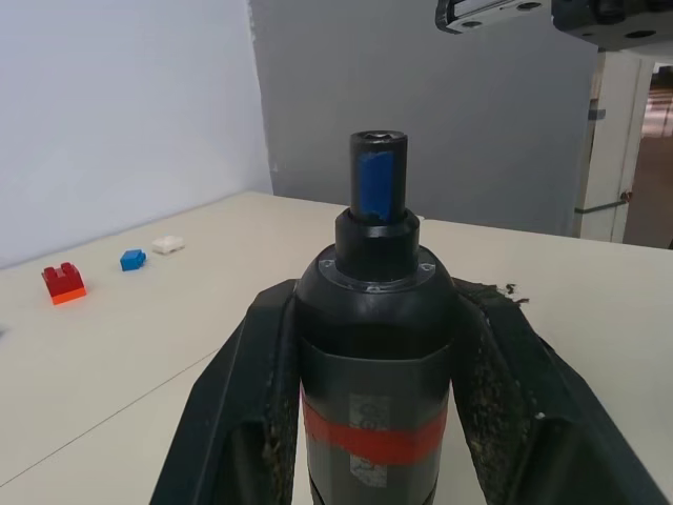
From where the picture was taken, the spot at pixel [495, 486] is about 6.7 centimeters away.
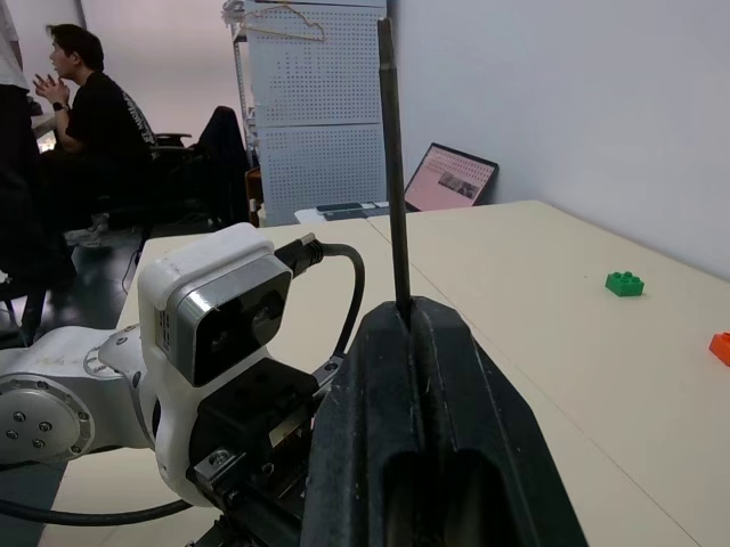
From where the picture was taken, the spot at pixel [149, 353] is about 15.6 centimeters away.
